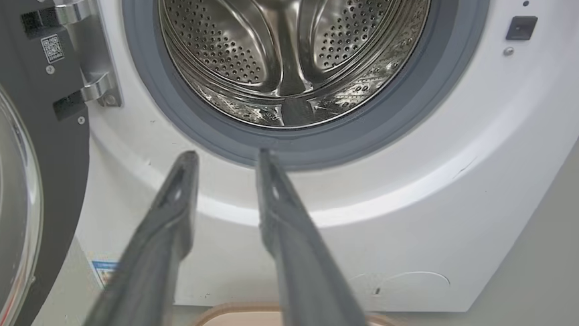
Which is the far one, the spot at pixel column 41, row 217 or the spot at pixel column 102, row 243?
The spot at pixel column 102, row 243
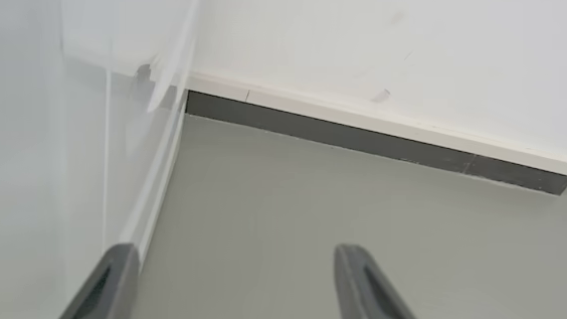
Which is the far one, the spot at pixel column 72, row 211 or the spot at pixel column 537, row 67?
The spot at pixel column 537, row 67
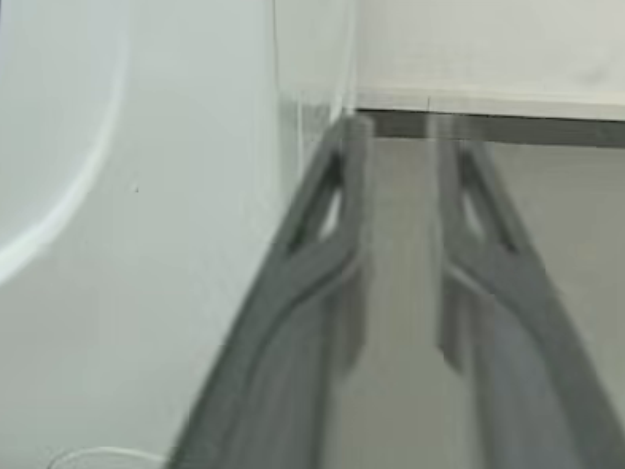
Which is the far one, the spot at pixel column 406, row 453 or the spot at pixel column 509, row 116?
The spot at pixel column 509, row 116
